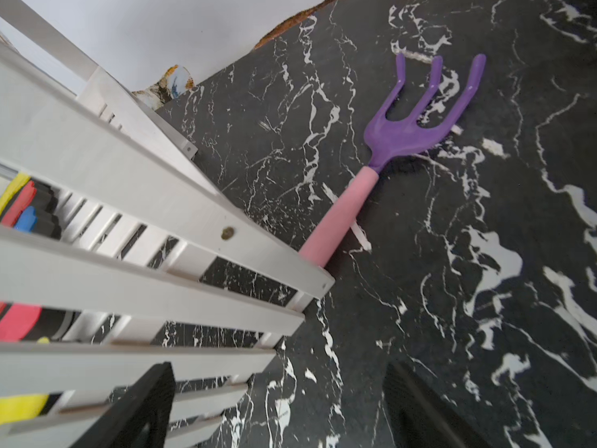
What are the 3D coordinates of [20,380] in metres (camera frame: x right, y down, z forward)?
(-0.106, 0.056, 0.096)

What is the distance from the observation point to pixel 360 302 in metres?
0.221

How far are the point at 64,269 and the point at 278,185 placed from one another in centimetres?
22.8

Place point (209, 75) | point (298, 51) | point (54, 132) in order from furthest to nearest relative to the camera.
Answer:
point (209, 75), point (298, 51), point (54, 132)

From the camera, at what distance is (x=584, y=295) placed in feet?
0.554

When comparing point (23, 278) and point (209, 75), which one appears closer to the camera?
point (23, 278)

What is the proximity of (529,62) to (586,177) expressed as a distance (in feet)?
0.330

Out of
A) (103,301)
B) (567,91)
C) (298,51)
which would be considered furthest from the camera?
(298,51)

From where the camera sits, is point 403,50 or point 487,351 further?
point 403,50

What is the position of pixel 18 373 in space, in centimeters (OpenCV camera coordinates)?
(-10.4, 5.2, 9.4)

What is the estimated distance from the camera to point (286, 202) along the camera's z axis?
28.8cm

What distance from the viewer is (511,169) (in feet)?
0.680

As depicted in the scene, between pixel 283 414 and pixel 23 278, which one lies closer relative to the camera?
pixel 23 278

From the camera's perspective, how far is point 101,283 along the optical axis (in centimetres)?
9.8

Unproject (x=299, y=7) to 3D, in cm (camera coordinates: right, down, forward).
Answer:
(0.1, -30.6, 40.9)

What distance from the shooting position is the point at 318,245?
0.750 ft

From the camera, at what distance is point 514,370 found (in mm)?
170

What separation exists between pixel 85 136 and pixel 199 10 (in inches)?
17.31

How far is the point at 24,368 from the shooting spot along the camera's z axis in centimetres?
9.4

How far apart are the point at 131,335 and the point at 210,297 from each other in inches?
1.64

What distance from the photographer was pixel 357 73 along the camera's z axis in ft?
1.003

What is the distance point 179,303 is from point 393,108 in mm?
247

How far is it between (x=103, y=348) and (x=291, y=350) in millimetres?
148
